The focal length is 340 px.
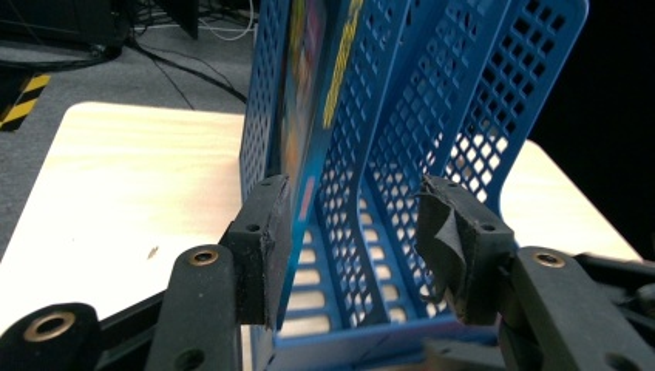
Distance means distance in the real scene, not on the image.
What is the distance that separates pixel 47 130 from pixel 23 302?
1097mm

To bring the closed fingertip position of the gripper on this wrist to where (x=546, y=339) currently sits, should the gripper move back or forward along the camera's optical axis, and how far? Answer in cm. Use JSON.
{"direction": "back", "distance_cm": 6.0}

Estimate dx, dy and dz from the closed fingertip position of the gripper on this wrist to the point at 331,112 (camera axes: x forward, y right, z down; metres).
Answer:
(0.012, -0.008, -0.035)

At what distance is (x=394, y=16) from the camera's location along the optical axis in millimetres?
239

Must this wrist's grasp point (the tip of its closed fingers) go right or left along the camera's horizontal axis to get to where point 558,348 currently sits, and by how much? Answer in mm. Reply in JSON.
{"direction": "right", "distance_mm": 26}

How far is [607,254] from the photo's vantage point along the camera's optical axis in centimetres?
50.0

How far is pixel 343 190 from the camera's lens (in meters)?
0.319

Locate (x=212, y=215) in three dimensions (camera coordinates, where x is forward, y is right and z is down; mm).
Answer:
(354, -121, 32)

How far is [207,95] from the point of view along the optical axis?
4.654ft

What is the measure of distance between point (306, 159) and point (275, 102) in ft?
0.334

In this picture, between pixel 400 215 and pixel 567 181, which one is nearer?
pixel 400 215

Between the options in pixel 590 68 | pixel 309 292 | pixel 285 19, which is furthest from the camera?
pixel 590 68

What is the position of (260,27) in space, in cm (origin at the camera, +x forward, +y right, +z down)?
(29.3, -5.8, -13.9)

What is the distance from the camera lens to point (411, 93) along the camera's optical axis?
14.11 inches

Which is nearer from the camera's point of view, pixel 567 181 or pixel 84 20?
pixel 567 181

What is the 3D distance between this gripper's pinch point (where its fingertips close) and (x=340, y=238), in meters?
0.210

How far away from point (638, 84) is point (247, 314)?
4.747ft

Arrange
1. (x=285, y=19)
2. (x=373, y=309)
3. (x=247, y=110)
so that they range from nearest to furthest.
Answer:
(x=285, y=19), (x=373, y=309), (x=247, y=110)

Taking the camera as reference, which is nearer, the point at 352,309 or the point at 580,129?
the point at 352,309

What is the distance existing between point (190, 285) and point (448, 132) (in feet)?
0.936

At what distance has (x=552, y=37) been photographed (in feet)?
0.981

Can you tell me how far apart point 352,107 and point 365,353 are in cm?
20.9

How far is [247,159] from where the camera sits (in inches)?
13.67

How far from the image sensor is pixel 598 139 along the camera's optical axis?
3.865 ft

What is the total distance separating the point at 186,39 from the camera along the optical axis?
1.657 metres

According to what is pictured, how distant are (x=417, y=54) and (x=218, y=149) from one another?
25.7 centimetres

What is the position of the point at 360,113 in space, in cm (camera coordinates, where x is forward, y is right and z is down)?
(29.1, 2.9, -6.2)
